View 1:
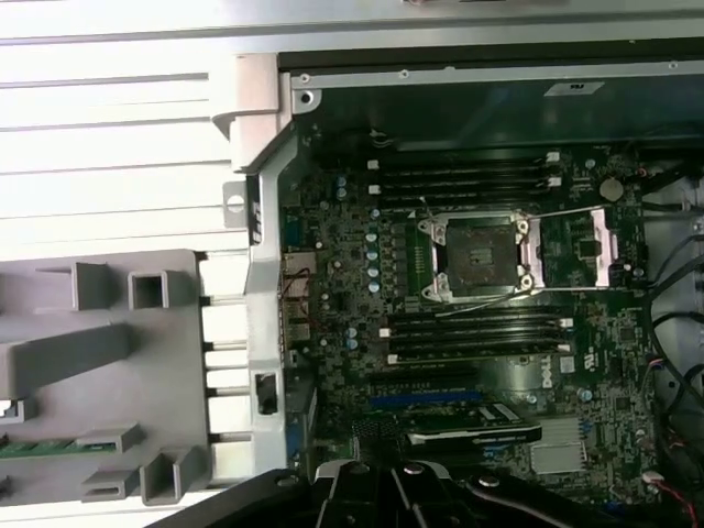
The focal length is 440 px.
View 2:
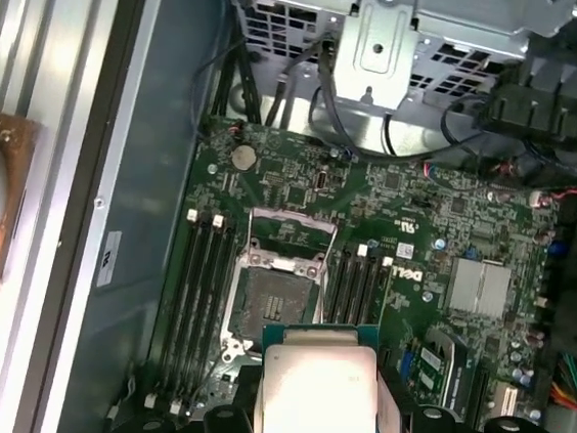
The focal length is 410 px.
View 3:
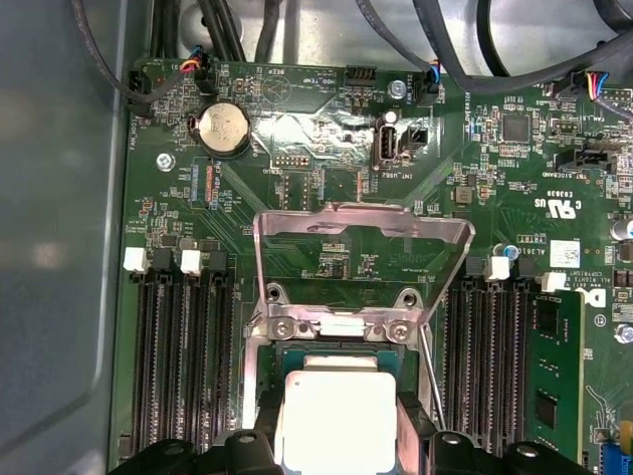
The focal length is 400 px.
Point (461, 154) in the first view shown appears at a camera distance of 365 millimeters.
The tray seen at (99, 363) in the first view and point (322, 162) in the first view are 236 millimeters apart.
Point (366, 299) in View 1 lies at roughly 362 millimeters from the camera.
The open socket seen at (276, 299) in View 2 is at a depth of 327 millimeters.
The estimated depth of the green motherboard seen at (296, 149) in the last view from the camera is 166 millimeters.
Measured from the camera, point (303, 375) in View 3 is 151 millimeters away.
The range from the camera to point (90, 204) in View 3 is 143 millimeters.
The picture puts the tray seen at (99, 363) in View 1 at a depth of 332 millimeters.
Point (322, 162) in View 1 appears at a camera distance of 363 millimeters.
